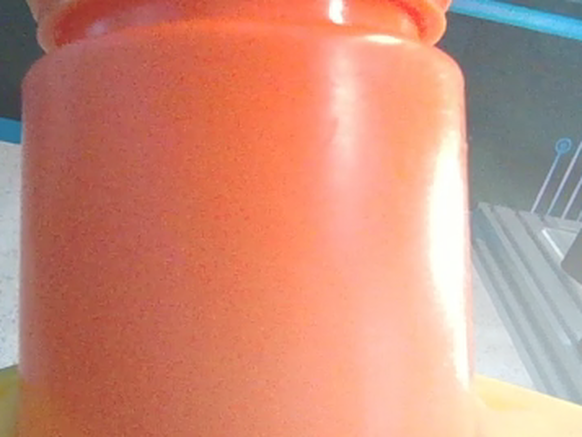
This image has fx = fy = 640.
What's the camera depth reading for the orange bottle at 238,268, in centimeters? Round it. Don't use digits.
Five centimetres
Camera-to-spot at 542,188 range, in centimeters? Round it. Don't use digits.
Seventy-two centimetres
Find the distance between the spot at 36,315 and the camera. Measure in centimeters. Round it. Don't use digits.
Six centimetres
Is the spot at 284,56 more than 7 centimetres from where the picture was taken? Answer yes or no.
No
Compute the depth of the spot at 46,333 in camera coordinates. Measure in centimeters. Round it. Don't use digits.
Six centimetres
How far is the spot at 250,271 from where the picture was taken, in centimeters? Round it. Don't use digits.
Five centimetres
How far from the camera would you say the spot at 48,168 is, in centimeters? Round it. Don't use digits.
Six centimetres
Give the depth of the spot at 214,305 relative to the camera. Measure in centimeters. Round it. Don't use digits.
Five centimetres
